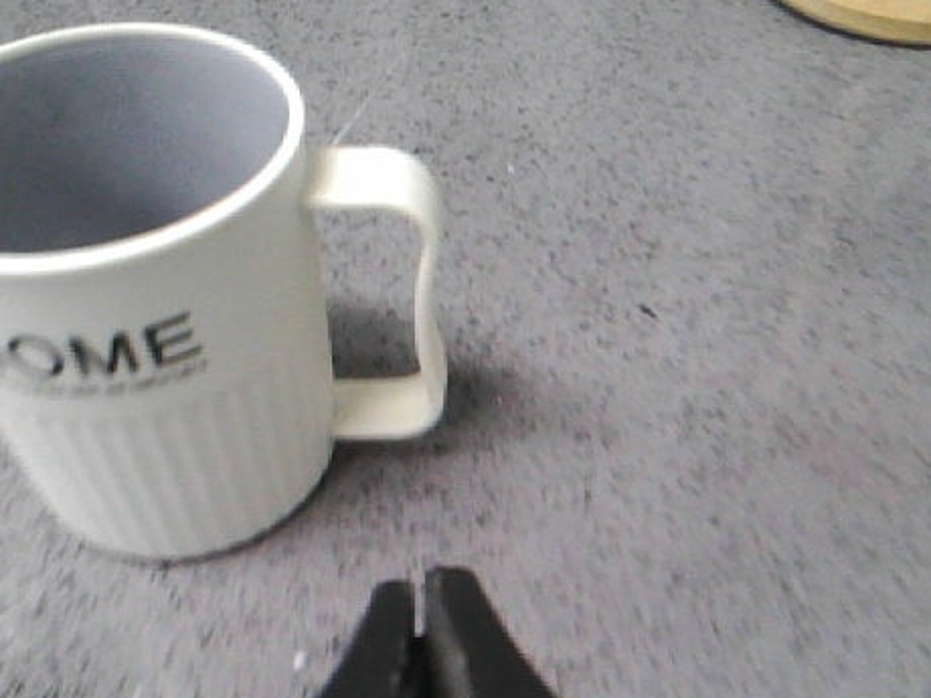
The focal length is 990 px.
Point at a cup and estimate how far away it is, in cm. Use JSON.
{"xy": [90, 201], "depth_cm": 22.9}
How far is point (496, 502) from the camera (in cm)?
24.2
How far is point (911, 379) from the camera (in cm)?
26.4
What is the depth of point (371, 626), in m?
0.099
